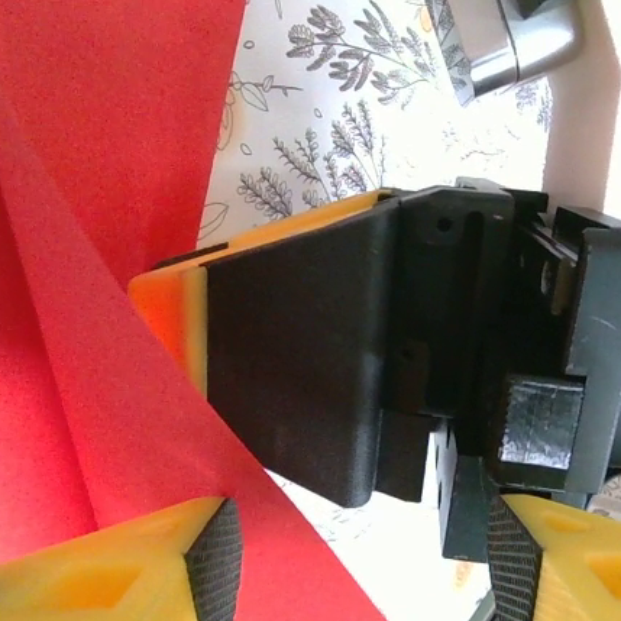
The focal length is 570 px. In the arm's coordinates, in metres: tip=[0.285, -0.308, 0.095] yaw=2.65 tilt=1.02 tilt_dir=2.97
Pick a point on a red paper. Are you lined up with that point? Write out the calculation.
Red paper: pixel (45, 421)
Going straight down, the gripper lands at: (284, 492)
Offset right in the image ≈ -0.010 m
Offset up in the image ≈ 0.005 m
Image right, in the arm's axes = (cos(yaw), sin(yaw)) = (cos(2.65), sin(2.65)) = (-0.882, 0.472)
Image up, in the arm's axes = (-sin(yaw), cos(yaw)) = (-0.472, -0.882)
Move = offset right · image right + offset up · image up = -0.010 · (-0.882, 0.472) + 0.005 · (-0.472, -0.882) = (0.006, -0.009) m
Target = tip + move = (0.285, -0.308) + (0.006, -0.009) = (0.291, -0.317) m
Length of the move = √(0.006² + (-0.009)²) = 0.011 m
Lined up (within 0.02 m)? 0.011 < 0.02, so yes
